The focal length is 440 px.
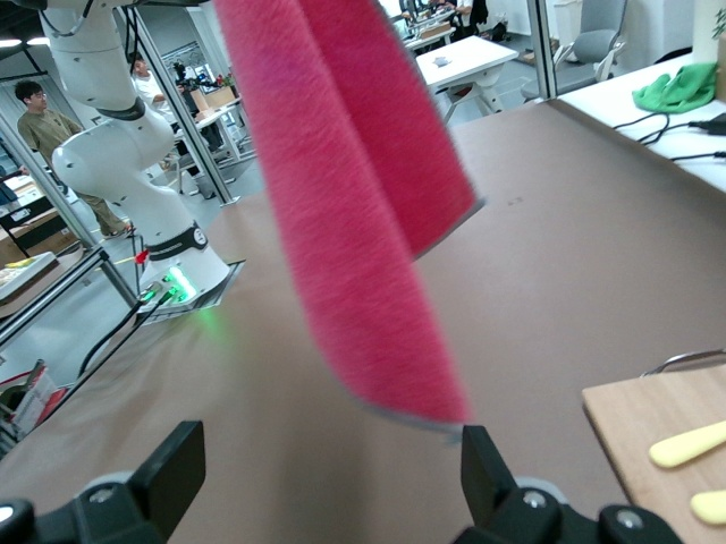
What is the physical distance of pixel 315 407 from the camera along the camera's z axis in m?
0.572

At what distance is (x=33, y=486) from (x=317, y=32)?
751 mm

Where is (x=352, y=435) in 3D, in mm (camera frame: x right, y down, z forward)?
(-16, 189, 512)

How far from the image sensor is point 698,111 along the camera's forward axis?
3.072ft

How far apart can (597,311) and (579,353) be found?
7.8 cm

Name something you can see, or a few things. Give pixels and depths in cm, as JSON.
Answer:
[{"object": "close-hanging cloth", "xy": [364, 217], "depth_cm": 16.7}]

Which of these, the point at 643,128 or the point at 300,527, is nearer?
the point at 300,527

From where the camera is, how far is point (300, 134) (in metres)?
0.173

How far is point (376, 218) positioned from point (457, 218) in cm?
6.8

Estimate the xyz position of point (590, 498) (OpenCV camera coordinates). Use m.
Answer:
(0.191, 0.191, 0.370)

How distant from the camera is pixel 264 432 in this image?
1.852 ft

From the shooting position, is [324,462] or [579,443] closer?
[579,443]

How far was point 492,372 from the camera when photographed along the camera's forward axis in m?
0.524

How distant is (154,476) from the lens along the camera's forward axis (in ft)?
0.378

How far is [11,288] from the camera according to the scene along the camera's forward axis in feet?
5.193

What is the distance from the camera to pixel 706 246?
58.2 cm

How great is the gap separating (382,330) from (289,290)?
72.8 centimetres

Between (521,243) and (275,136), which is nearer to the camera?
(275,136)
